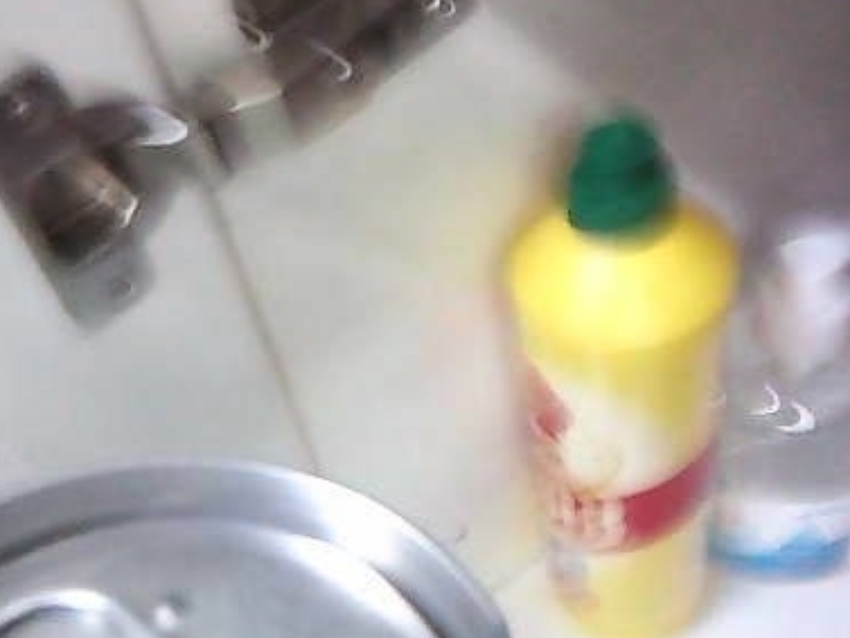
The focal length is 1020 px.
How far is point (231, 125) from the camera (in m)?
0.23
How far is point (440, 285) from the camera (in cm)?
31.6
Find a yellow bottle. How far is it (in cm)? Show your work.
Pixel: (623, 276)
Endpoints: (528, 382), (715, 382)
Span in pixels = 715 - 528 = 187 px
True span ≈ 5.7 cm
Depth = focal length × true span / span in pixels = 1020 × 5.7 / 187 = 31.1 cm
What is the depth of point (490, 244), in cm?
31.8
